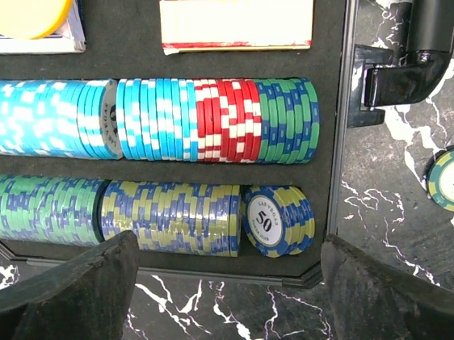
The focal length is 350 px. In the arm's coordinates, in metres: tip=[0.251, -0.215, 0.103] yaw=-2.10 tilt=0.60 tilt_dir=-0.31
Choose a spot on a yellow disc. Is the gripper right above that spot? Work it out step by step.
Yellow disc: pixel (23, 19)
Where the gripper would land: (235, 221)
Gap right in the image ≈ -0.089 m
Gap up in the image ≈ 0.089 m
Image right, in the arm's axes = (cos(yaw), sin(yaw)) = (cos(-2.10), sin(-2.10)) = (-0.505, -0.863)
Image up, in the arm's axes = (-sin(yaw), cos(yaw)) = (0.863, -0.505)
Move = gap right · image right + gap up · image up = -0.089 · (-0.505, -0.863) + 0.089 · (0.863, -0.505) = (0.122, 0.032) m
Target = tip + move = (0.251, -0.215) + (0.122, 0.032) = (0.373, -0.183) m
Distance to move = √(0.122² + 0.032²) = 0.126 m
Lined up (within 0.02 m)? 0.126 ≥ 0.02, so no
